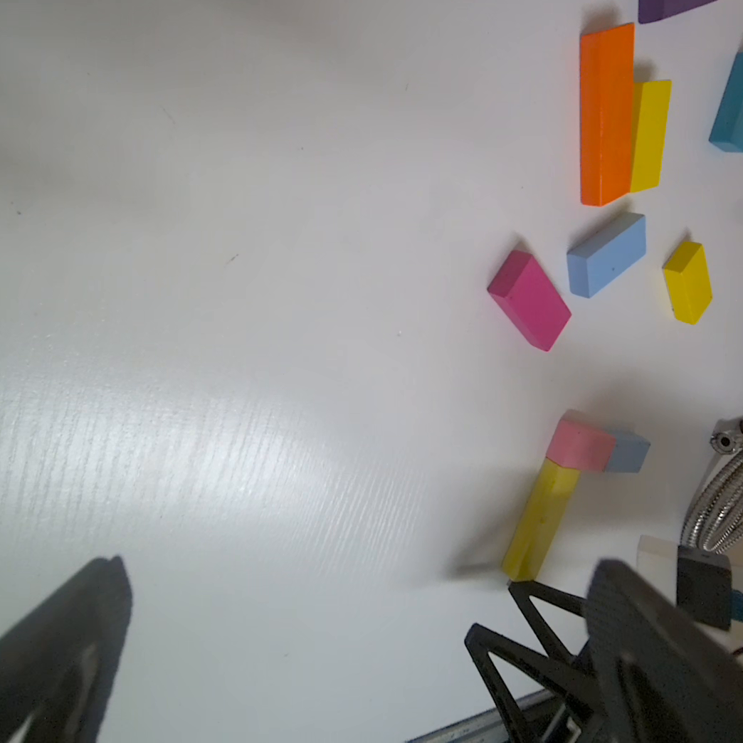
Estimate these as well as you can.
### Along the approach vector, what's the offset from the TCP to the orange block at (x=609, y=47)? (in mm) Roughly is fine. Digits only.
226

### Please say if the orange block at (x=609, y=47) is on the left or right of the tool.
right

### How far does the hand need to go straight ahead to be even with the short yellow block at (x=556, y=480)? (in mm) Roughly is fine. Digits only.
196

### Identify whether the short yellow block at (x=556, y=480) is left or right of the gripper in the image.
right

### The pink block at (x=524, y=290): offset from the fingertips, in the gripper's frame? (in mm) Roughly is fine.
right 94, down 24, forward 187

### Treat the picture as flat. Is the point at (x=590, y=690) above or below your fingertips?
below

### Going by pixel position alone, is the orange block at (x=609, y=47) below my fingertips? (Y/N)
N

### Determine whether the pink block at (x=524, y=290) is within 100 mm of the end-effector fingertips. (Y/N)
N

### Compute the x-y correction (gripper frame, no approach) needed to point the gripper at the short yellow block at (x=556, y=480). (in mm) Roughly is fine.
right 144, down 170

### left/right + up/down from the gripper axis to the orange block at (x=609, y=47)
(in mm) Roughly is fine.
right 135, up 93

